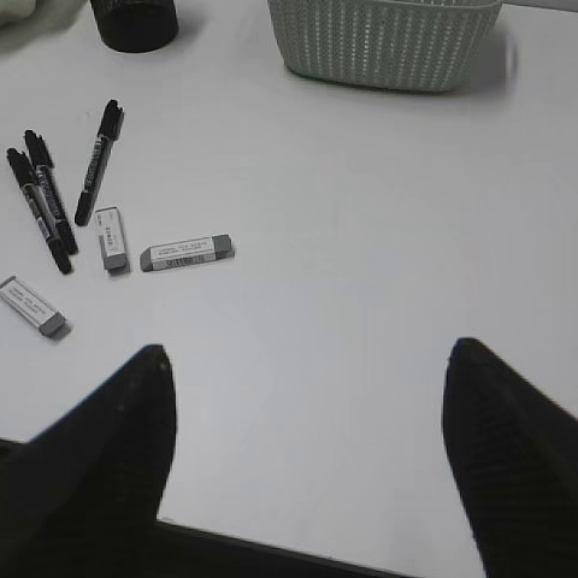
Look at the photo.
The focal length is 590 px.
Question: Would a coin placed midway between the black pen near (108,127) and the white label near (16,292) be on the left of the white label near (16,292) in the photo?
Answer: no

Question: With the camera looking straight north, which compass direction, east or west, leads from the white label near (16,292) toward the black pen near (108,127)?
Answer: east

